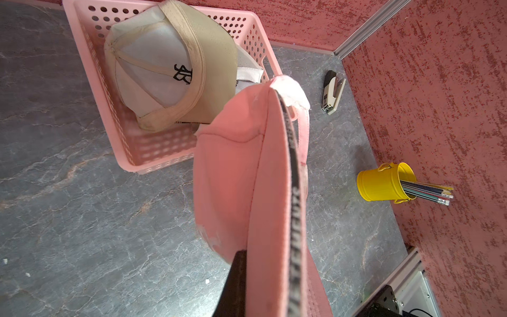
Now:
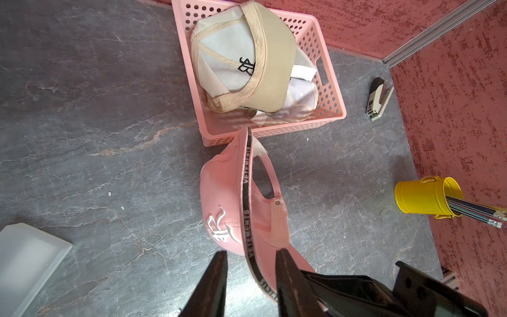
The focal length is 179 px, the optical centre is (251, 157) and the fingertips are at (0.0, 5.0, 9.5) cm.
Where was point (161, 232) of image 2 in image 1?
[89, 291]
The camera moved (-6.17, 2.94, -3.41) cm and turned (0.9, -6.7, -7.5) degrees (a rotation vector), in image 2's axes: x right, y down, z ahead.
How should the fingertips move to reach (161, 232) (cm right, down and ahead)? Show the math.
In image 1: (89, 291)
Lens distortion: small
Without the rotation = (89, 291) rotated by (-0.9, 6.7, 7.5) degrees = (108, 263)
Disparity in x = 108 - 161 = -53 px
Pixels from centre = 108 - 251 = -143 px
Depth = (focal length * move right - pixels from centre * move ahead) / disparity = (179 * (-6.17) - (-143) * (-3.41)) / (-53) = (-1104.43 - 487.63) / (-53) = -1592.06 / (-53) = 30.0 cm
Right of the camera: about -15.2 cm
Down from the camera: about 11.8 cm
From the fingertips = (right, down, depth) - fingertips = (-15.2, 11.8, 30.0) - (0.0, 5.0, 9.5) = (-15.2, 6.8, 20.5) cm
Between the fingers? no
